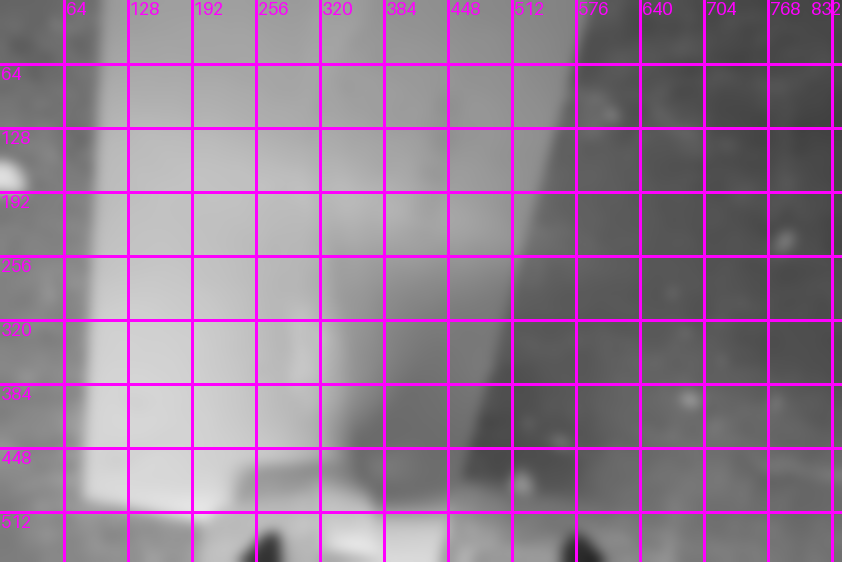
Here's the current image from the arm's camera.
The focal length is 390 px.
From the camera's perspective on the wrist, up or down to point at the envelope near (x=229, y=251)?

up

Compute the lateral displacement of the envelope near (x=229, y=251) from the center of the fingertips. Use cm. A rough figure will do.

5 left

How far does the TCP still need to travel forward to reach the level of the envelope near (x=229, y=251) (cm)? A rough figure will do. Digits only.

4

